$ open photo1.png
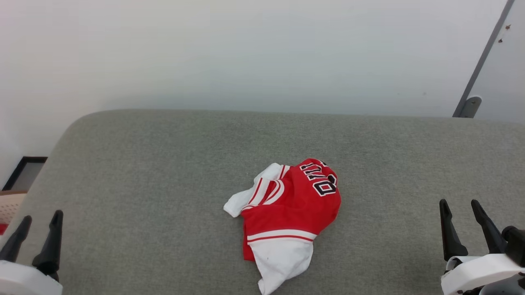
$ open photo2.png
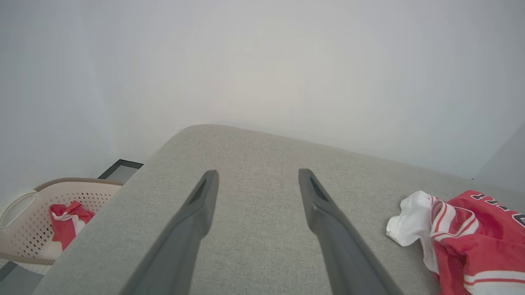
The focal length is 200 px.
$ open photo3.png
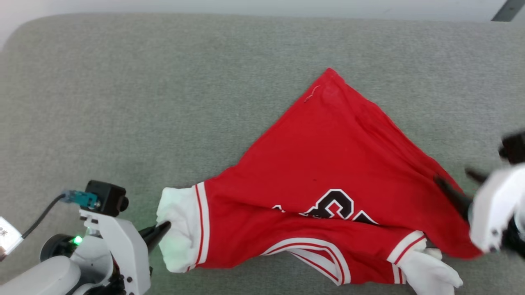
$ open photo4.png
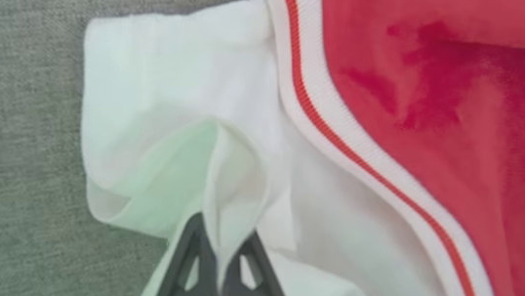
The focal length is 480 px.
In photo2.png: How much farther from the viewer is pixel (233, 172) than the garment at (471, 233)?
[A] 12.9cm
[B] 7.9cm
A
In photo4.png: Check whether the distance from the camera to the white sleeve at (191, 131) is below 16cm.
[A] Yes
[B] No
A
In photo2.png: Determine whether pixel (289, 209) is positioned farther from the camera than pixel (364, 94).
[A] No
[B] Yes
A
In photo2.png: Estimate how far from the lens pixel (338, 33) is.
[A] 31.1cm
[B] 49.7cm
B
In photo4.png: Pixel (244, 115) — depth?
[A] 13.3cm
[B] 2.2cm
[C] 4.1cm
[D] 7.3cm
A
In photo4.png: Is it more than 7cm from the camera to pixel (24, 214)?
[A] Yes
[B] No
A
